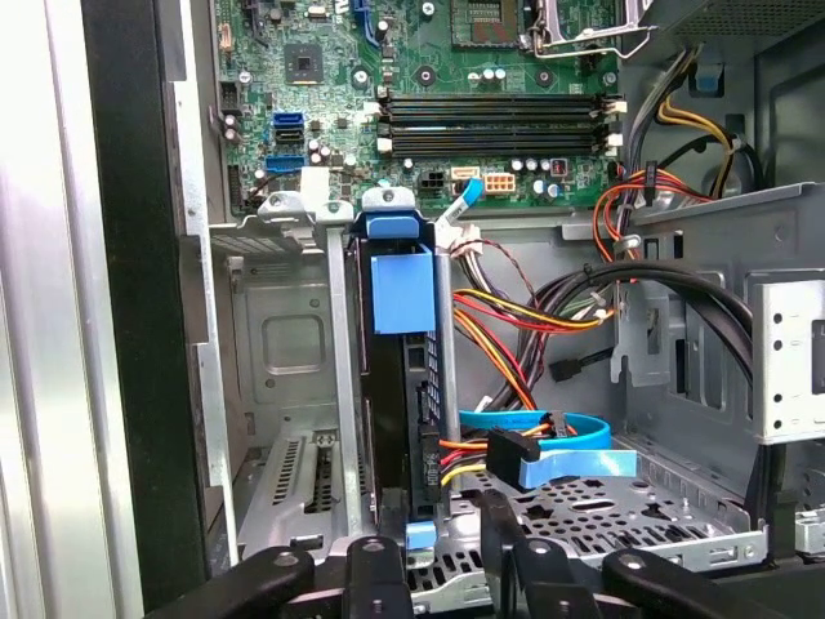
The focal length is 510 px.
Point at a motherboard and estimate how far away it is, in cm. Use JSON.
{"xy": [419, 96], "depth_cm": 30.3}
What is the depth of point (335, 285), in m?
0.172
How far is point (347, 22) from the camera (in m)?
0.301
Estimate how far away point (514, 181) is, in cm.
31.7
